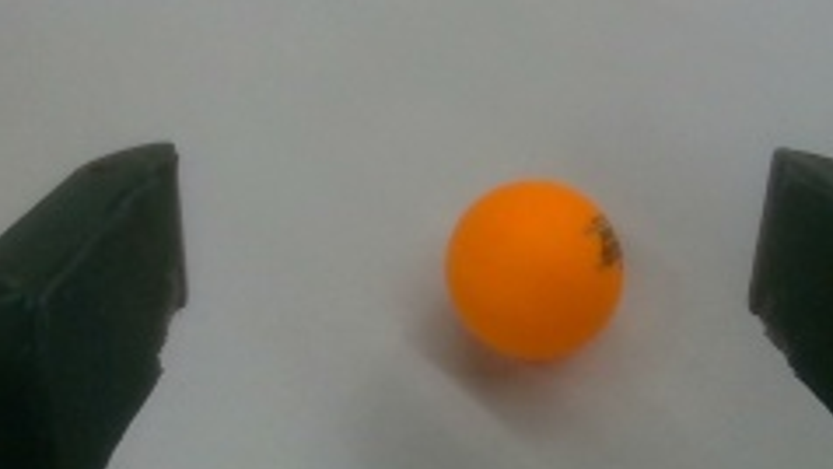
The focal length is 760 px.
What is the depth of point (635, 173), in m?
0.216
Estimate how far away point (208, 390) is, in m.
0.185
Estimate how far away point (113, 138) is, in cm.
23.4
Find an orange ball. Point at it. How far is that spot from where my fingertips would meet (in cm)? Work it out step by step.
Where the fingertips would meet: pixel (457, 177), depth: about 11.2 cm
Orange ball: pixel (537, 274), depth: about 16.1 cm
Forward = object depth - fingertip depth = 16.1 - 11.2 = 4.9 cm
Right of the fingertips: about 2.1 cm
Down from the fingertips: about 2.4 cm
Straight-line distance = sqrt(forward^2 + right^2 + down^2) = sqrt(4.9^2 + 2.1^2 + 2.4^2) = 5.8 cm
